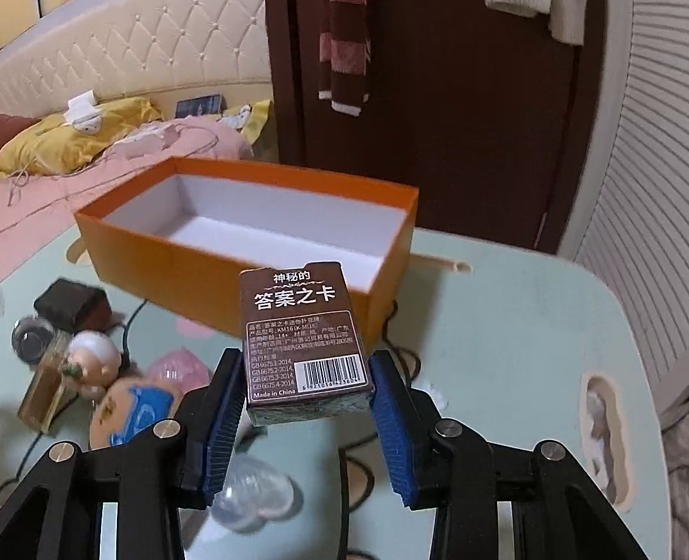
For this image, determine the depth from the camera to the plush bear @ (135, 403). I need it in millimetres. 143 millimetres
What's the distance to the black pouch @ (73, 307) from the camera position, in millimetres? 194 millimetres
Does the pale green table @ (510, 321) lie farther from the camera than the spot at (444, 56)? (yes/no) no
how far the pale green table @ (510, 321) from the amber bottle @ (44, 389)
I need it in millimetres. 313 millimetres
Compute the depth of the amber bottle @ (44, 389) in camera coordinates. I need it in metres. 0.154 metres
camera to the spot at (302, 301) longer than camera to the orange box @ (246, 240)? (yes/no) no
